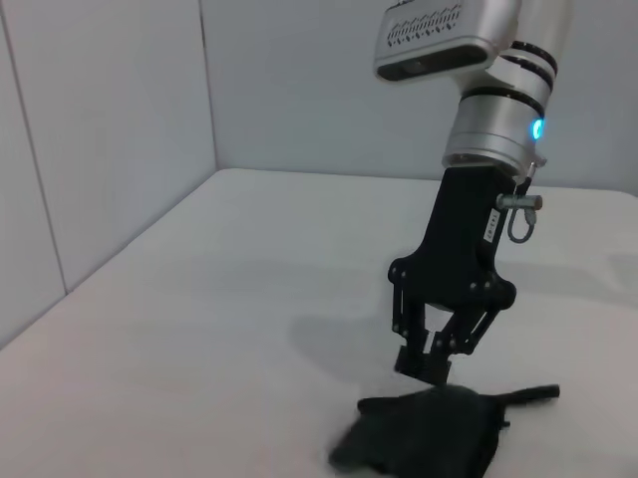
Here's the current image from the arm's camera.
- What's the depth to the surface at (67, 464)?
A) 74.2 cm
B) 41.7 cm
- B)
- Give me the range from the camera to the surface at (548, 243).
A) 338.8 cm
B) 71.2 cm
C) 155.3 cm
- B)
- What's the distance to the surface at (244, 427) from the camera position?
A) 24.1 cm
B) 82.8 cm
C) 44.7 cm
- C)
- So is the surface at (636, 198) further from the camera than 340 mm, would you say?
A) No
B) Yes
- B)
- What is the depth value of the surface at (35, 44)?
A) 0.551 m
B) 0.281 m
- A)
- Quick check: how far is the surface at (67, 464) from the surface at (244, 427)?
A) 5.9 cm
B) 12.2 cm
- B)
